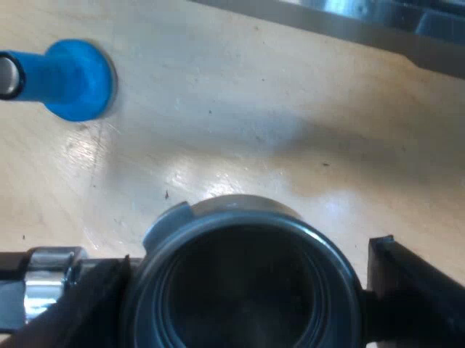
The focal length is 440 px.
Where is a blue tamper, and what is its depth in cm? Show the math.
Location: (71, 79)
Edge pixels: (57, 41), (57, 114)
Apparent size = 114 - 41 = 73 px
Real size ~ 4.4 cm
Distance = focal length * real size / apparent size = 440 * 4.4 / 73 = 26.5 cm
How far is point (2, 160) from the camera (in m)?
0.314
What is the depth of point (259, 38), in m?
0.258
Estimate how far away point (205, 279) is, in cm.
12.9
